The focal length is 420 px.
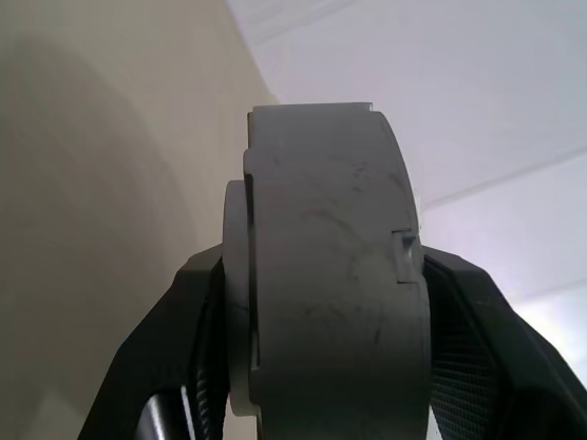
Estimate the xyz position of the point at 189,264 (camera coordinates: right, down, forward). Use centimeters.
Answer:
(-2.0, 0.9, 7.9)

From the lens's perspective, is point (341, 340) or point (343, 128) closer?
point (341, 340)

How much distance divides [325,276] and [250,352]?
18mm

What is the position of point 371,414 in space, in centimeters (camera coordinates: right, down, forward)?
(1.3, 3.2, 6.9)

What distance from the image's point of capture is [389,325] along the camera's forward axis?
0.07 m

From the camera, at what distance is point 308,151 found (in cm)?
8.5

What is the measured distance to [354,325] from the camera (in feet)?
0.22

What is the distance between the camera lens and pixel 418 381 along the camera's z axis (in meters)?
0.07

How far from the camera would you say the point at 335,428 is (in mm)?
70

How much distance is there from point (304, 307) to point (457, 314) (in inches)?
1.01

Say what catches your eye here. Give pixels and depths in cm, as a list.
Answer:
- drum (323, 275): 6.9 cm

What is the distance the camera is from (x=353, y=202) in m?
0.08

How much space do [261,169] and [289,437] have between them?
49 mm

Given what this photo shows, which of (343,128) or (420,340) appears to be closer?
(420,340)

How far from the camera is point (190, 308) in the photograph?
6.6 centimetres

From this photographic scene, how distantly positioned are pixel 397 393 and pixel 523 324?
0.075 feet

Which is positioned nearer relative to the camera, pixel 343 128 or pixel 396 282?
pixel 396 282

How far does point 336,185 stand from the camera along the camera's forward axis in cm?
7.9
